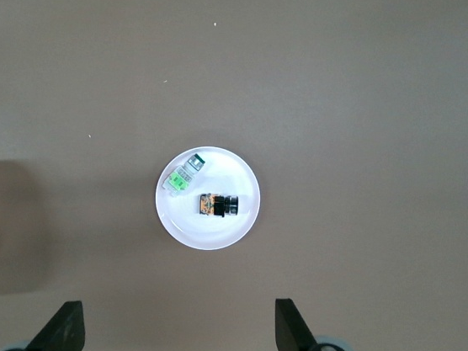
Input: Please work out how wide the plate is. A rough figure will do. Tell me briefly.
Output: About 19cm across.
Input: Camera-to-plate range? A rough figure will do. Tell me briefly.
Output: I'd say 58cm.
